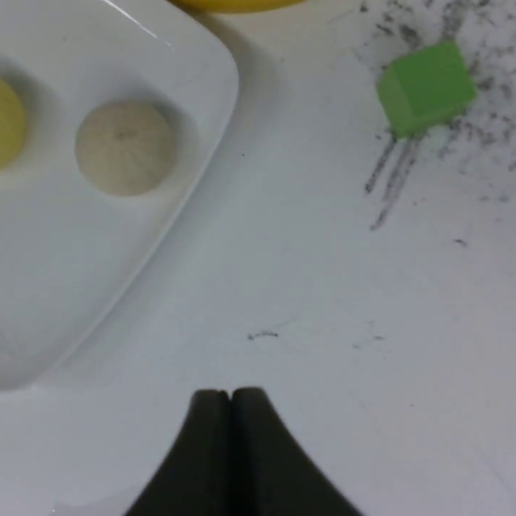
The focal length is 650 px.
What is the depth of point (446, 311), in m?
0.360
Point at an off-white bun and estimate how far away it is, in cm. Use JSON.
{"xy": [125, 138], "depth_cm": 33.3}
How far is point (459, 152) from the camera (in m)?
0.371
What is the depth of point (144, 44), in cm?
37.1
